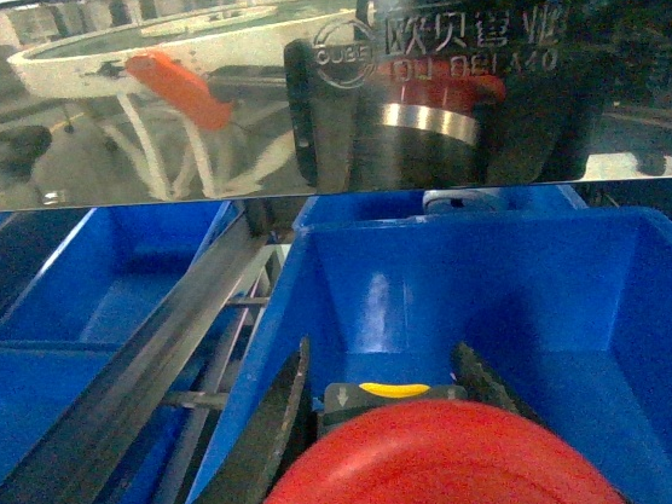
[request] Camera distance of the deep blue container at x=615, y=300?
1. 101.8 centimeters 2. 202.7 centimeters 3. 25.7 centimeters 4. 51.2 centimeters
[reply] 4. 51.2 centimeters
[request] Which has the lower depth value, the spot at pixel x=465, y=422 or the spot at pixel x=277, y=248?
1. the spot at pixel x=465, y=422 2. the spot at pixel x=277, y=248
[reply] 1. the spot at pixel x=465, y=422
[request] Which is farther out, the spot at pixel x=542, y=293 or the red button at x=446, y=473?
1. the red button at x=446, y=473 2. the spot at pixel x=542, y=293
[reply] 2. the spot at pixel x=542, y=293
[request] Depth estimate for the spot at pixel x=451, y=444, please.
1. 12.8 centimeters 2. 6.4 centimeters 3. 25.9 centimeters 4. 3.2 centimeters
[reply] 2. 6.4 centimeters
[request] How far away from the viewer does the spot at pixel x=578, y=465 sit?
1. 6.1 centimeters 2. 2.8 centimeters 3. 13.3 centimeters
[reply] 1. 6.1 centimeters
